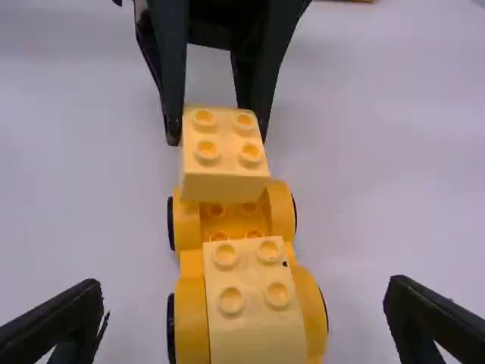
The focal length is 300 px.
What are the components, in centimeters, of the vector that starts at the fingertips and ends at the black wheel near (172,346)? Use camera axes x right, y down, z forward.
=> (-2.7, 2.4, 1.3)
